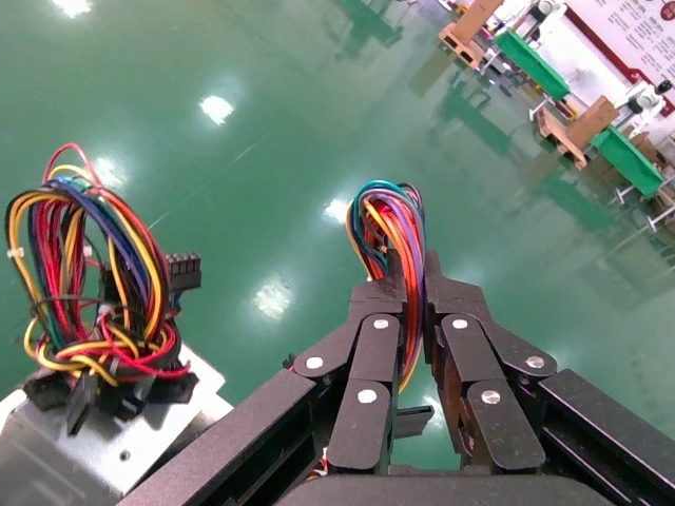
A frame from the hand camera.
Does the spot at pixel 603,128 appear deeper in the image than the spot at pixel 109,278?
Yes.
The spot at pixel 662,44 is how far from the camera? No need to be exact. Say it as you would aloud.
Four hundred sixty-three centimetres.
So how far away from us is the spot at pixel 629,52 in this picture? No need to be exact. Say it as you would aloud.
Four hundred seventy-seven centimetres.
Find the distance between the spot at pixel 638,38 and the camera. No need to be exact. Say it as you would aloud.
Four hundred sixty-nine centimetres.
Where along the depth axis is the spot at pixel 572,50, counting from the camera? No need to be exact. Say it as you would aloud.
Four hundred seventy-five centimetres.
